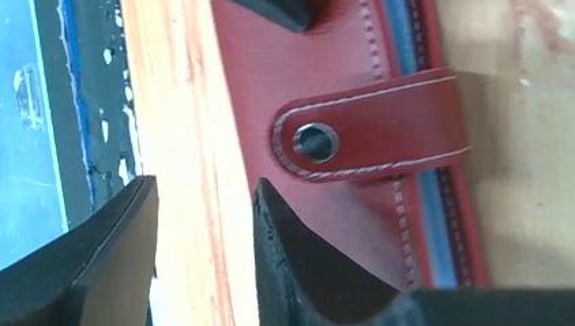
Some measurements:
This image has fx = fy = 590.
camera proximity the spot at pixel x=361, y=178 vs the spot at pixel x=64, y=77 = spot at pixel x=361, y=178
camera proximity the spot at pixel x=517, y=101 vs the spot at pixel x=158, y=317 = spot at pixel x=517, y=101
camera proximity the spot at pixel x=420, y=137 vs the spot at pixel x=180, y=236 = spot at pixel x=420, y=137
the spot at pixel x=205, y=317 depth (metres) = 0.274
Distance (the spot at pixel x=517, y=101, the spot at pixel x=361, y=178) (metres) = 0.039
